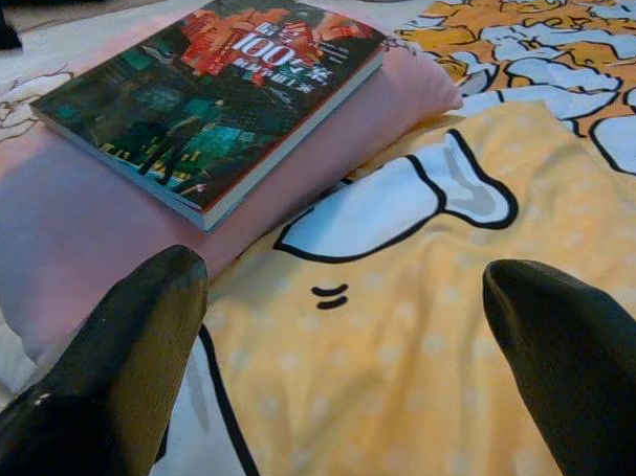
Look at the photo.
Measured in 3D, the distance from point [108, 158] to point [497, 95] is 45.9 centimeters.
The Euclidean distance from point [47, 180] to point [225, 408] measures 16.4 centimeters.
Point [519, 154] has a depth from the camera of 30.7 centimeters.
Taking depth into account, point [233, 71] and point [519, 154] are 21.1 centimeters apart.
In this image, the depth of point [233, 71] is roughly 29.1 centimeters.
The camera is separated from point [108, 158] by 24.1 centimeters.
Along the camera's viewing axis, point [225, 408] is 23.0 centimeters out.
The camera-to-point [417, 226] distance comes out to 27.2 centimeters.
